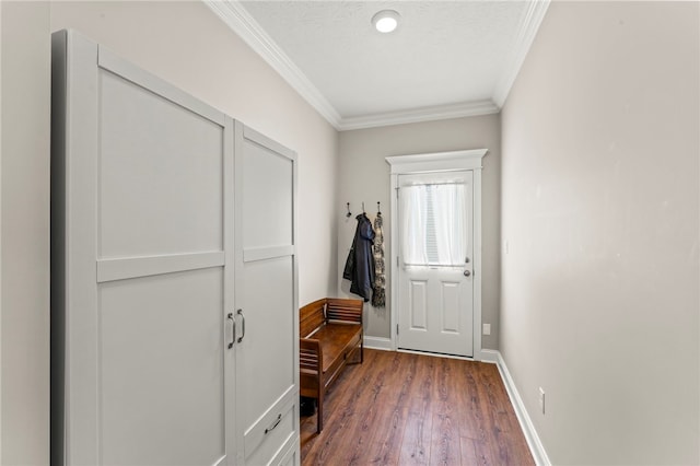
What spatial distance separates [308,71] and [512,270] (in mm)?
2402

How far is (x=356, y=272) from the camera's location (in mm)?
3674

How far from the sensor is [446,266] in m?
3.53

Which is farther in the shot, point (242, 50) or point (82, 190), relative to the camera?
point (242, 50)

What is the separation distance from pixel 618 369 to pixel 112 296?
60.1 inches

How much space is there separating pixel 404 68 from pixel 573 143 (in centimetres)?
165

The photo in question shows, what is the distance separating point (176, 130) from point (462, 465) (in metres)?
2.24

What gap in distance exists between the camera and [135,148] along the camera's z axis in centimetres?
82

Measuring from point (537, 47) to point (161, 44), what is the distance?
83.8 inches

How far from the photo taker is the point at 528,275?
2.18m

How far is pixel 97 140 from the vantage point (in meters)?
0.73

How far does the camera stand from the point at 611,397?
3.69 ft

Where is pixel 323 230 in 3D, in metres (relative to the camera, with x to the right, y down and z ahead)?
(-0.29, -0.03, 3.50)

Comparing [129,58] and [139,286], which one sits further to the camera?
[129,58]

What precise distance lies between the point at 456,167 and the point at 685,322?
9.33 feet

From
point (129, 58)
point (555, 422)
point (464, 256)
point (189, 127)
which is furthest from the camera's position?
point (464, 256)

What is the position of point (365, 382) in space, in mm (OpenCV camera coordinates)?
(144, 1351, 2918)

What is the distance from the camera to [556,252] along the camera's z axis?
166 cm

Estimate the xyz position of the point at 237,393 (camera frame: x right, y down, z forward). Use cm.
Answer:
(-41, 59, 119)

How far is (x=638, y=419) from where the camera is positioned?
0.97m

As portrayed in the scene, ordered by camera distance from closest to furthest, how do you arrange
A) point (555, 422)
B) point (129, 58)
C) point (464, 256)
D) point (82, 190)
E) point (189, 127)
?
point (82, 190) → point (189, 127) → point (129, 58) → point (555, 422) → point (464, 256)

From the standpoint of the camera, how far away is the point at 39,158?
64 cm

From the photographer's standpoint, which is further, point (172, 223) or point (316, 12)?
point (316, 12)
